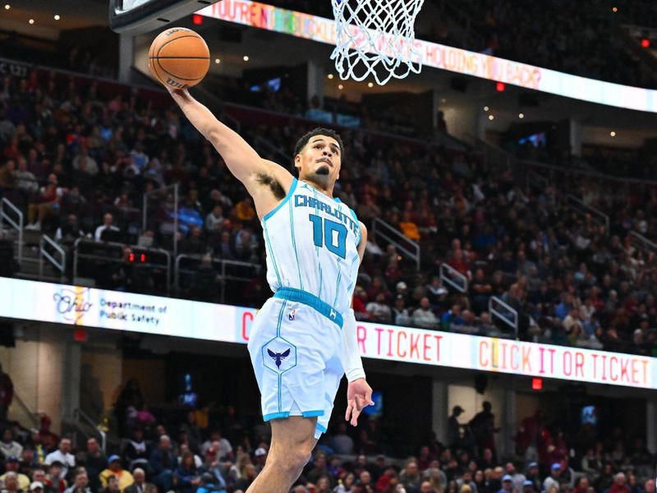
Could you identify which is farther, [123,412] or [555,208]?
[555,208]

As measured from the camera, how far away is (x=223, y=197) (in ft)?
77.0

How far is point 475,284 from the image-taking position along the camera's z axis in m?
24.8

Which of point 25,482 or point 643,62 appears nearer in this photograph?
point 25,482

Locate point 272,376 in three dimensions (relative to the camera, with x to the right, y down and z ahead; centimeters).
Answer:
(-28, 66, 646)

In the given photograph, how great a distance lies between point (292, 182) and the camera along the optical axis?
22.0 feet

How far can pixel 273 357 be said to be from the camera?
21.3ft

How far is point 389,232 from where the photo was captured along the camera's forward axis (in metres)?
26.4

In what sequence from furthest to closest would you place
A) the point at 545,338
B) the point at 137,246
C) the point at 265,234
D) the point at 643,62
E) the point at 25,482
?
the point at 643,62, the point at 545,338, the point at 137,246, the point at 25,482, the point at 265,234

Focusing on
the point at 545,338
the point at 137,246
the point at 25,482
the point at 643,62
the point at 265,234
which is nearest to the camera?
the point at 265,234

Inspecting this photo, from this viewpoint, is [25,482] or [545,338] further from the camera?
[545,338]

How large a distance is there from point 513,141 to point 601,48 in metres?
3.78

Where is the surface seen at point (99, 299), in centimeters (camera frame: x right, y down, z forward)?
(-348, 81, 1942)

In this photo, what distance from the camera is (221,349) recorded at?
25062 mm

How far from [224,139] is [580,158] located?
30.2 m

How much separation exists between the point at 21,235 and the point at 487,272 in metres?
10.5

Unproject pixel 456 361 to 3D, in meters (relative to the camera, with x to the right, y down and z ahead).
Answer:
(2.31, 2.09, 23.08)

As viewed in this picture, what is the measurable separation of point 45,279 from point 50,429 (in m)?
4.21

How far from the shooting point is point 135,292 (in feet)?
65.1

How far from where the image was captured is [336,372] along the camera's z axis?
22.0ft

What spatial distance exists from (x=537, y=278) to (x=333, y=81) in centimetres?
1068

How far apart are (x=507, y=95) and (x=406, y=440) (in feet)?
40.1

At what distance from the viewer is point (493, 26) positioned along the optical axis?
1363 inches
